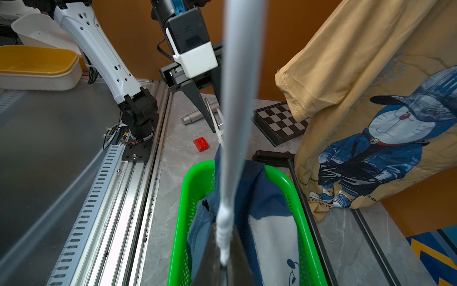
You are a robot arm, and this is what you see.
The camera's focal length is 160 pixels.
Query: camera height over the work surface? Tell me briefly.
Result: The camera is at 42.4 cm.
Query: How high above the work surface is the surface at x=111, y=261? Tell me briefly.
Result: It's 0.0 cm up.
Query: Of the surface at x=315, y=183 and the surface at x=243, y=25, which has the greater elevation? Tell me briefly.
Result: The surface at x=243, y=25 is higher.
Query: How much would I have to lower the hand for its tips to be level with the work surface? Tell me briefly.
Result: The tips are 32.1 cm up.
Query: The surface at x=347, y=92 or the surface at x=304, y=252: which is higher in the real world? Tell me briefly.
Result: The surface at x=347, y=92 is higher.
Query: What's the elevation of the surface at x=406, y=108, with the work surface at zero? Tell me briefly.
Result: It's 30.8 cm up.
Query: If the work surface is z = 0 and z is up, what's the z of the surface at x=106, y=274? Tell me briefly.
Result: It's 0.0 cm up.
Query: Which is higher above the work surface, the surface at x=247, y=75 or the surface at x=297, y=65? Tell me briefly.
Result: It's the surface at x=247, y=75.
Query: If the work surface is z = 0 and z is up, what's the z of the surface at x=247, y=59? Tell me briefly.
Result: It's 40.4 cm up.
